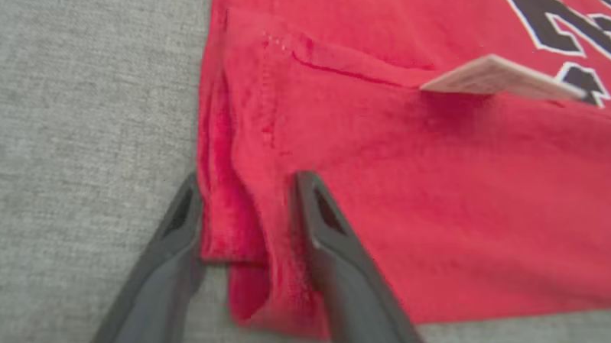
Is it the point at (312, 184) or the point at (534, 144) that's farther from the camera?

point at (534, 144)

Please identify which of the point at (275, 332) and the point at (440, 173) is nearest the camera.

point at (275, 332)

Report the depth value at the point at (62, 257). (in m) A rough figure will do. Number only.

0.08

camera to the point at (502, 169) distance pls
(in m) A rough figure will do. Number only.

0.13

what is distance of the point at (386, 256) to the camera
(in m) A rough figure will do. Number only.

0.11

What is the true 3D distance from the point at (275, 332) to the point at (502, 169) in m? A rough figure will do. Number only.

0.09

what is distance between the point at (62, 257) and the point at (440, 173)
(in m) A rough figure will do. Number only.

0.11

